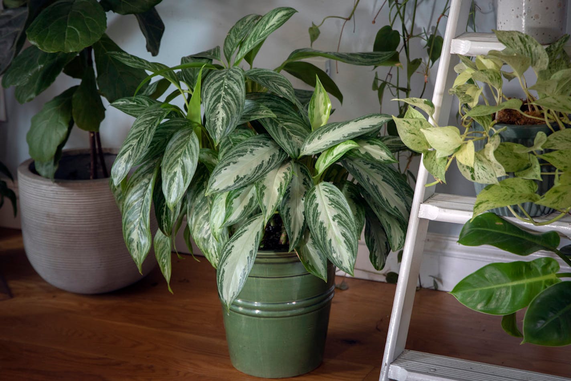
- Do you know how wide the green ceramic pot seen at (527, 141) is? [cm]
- 15.4 centimeters
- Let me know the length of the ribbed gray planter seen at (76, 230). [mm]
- 353 millimeters
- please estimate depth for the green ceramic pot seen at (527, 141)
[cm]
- 144.3 centimeters
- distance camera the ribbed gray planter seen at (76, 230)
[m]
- 1.952 meters
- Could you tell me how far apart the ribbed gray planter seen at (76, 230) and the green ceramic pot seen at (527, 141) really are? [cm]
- 103.2 centimeters
